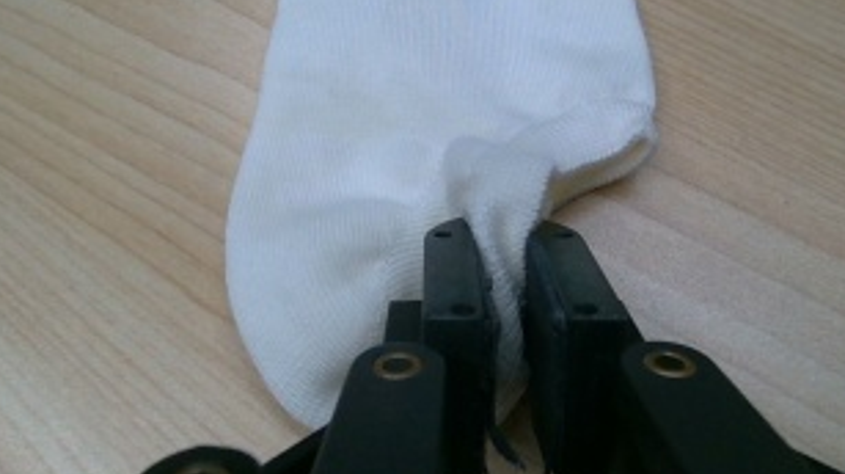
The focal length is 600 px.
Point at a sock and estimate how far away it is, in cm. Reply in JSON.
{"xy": [458, 103], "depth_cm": 12.0}
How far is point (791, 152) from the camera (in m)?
0.129
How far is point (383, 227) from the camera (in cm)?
10.1
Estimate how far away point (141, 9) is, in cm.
15.3
